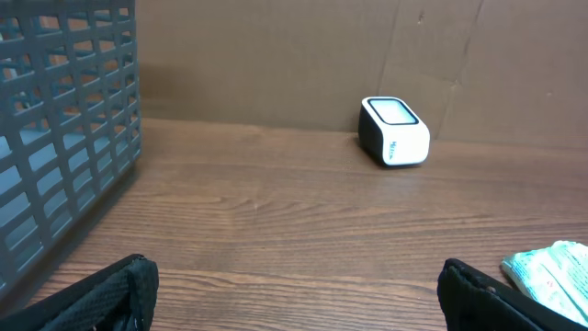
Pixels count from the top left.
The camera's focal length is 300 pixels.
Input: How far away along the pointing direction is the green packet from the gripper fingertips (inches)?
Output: 5.7 inches
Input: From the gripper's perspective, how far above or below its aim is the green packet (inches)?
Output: 5.8 inches down
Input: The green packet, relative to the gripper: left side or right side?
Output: right
